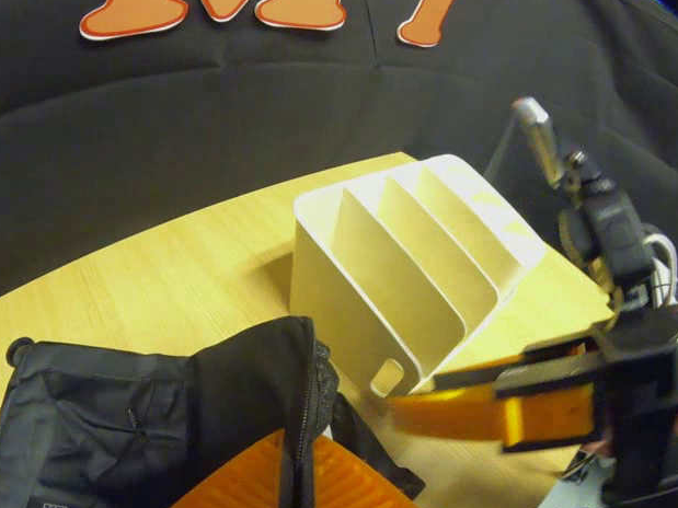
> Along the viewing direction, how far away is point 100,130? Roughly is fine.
35 centimetres
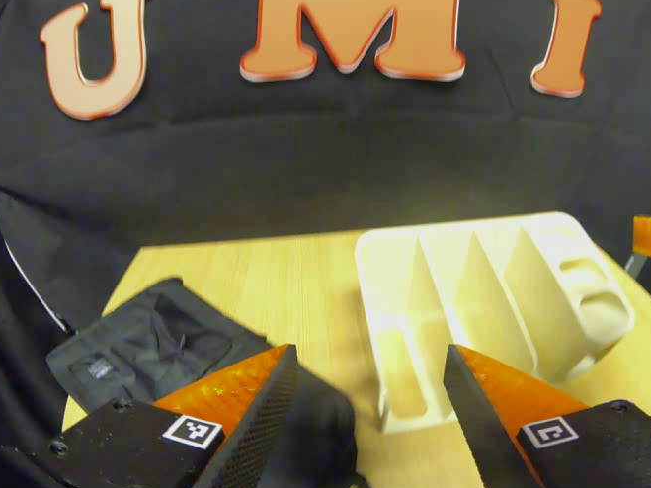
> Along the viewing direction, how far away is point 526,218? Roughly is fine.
42 centimetres
